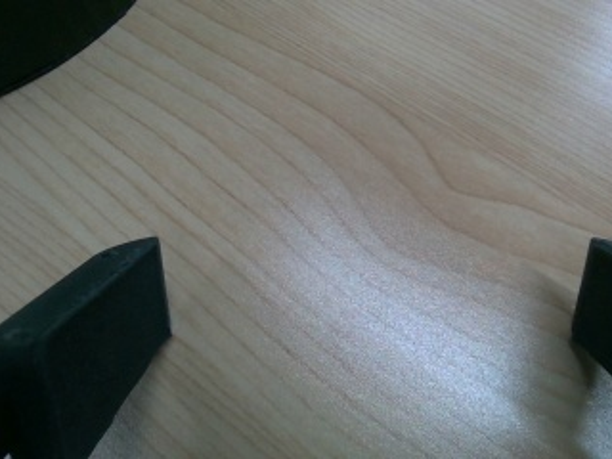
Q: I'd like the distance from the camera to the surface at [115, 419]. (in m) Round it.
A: 0.09
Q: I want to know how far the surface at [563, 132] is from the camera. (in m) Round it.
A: 0.12
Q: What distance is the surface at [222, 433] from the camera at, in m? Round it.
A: 0.09
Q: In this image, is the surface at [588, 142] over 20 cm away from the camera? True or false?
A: false
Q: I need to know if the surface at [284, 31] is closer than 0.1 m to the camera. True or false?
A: false
